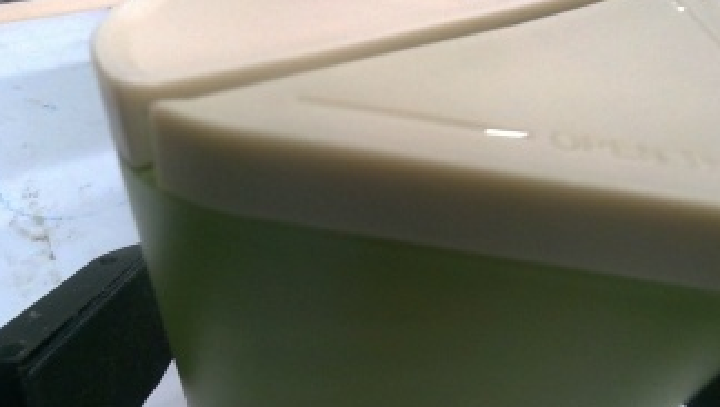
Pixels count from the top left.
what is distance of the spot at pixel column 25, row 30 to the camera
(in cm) 30.9 cm
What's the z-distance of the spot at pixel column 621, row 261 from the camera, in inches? 1.1 in
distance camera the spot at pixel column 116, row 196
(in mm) 204 mm
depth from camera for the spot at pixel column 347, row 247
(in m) 0.028 m
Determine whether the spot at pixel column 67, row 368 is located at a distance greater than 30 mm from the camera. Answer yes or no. yes
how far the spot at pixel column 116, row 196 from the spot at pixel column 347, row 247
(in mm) 204 mm
